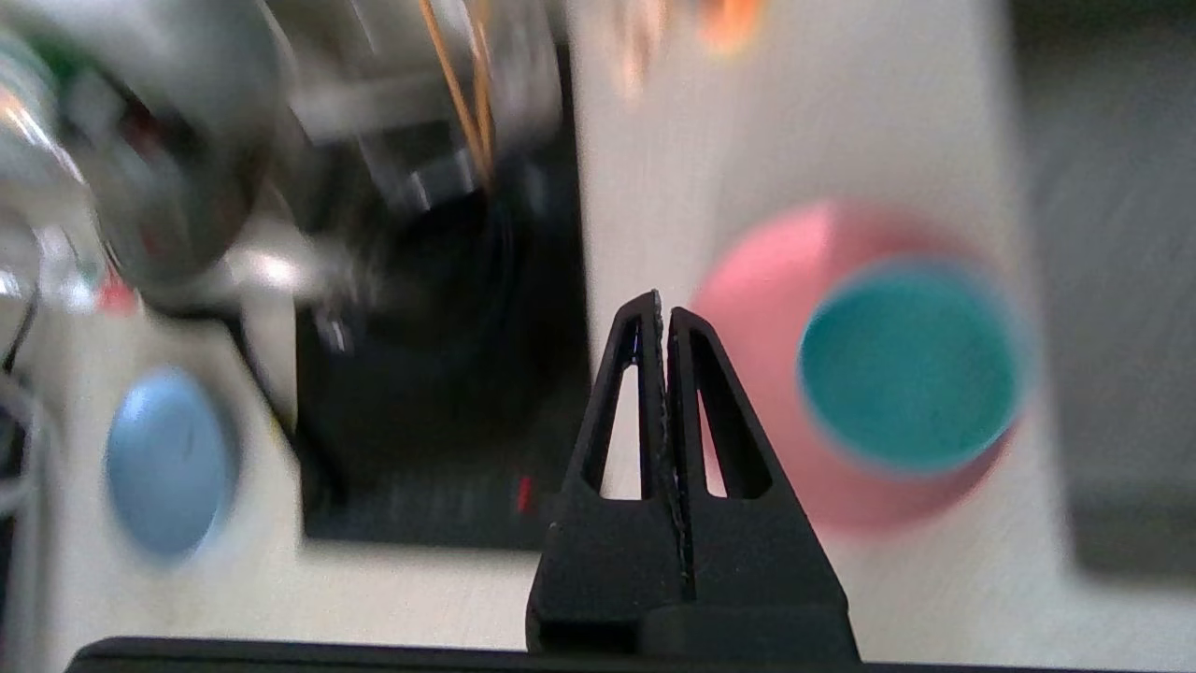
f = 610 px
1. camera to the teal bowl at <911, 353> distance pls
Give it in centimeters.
36 cm
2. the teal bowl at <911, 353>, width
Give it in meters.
0.13 m
